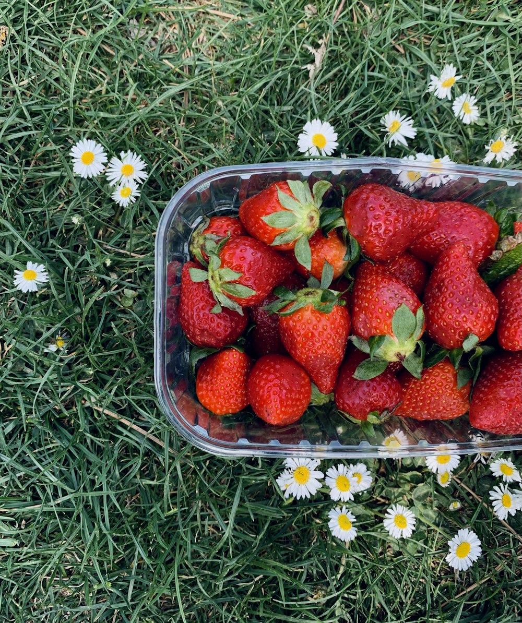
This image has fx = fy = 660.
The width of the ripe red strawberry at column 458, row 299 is 3 cm.
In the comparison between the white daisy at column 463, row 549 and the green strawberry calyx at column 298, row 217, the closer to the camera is the green strawberry calyx.
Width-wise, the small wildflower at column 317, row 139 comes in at 2 cm.
